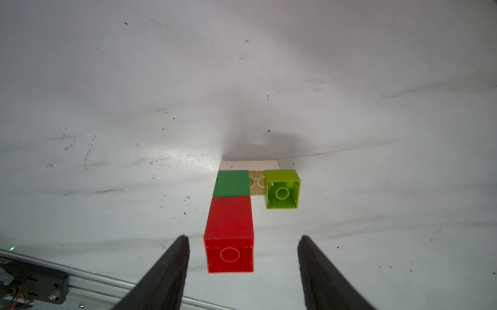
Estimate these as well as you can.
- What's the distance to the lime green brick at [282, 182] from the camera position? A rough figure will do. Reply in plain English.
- 7 in, roughly.
